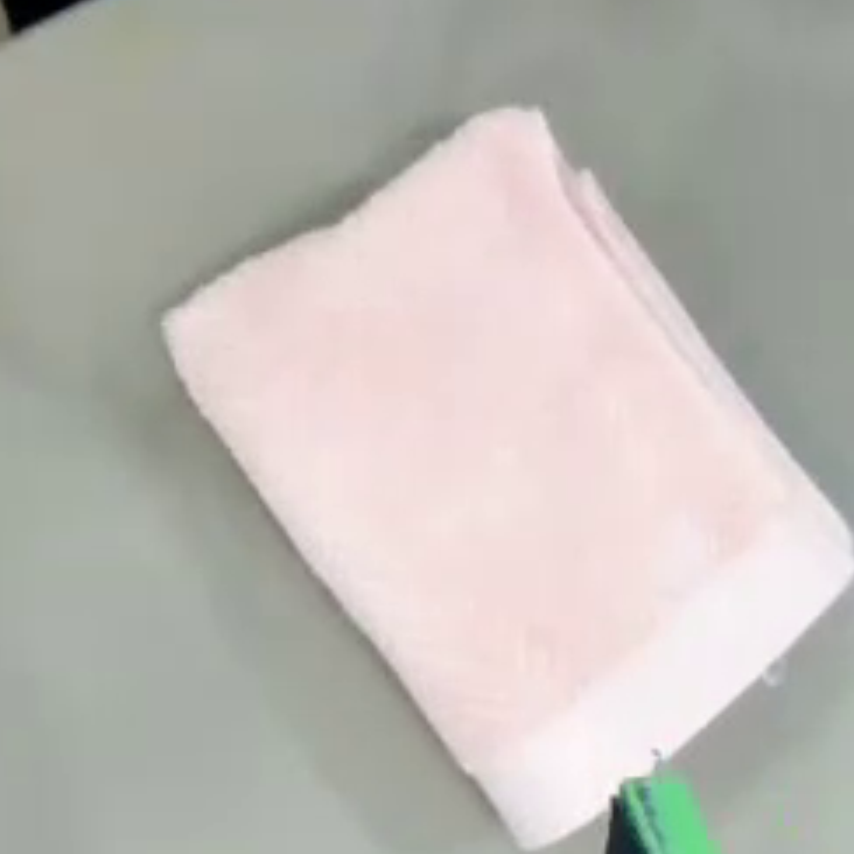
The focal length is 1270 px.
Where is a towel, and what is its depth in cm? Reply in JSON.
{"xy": [516, 456], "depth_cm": 49.8}
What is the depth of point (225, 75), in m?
0.601
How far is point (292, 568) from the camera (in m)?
0.539
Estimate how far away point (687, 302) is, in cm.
59.2
